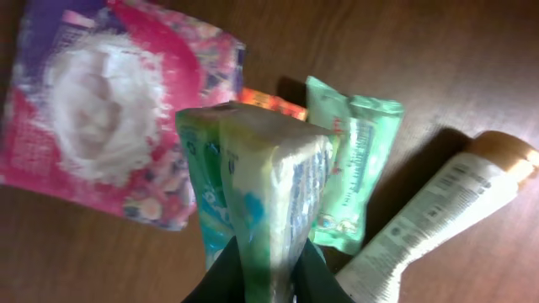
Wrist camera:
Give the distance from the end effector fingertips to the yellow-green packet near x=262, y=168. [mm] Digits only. 46
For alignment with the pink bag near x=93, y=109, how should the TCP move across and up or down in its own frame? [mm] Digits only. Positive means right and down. [-99, -28]
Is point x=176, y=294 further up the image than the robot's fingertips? no
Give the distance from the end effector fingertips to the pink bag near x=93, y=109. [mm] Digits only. 129
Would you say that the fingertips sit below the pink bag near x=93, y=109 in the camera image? yes
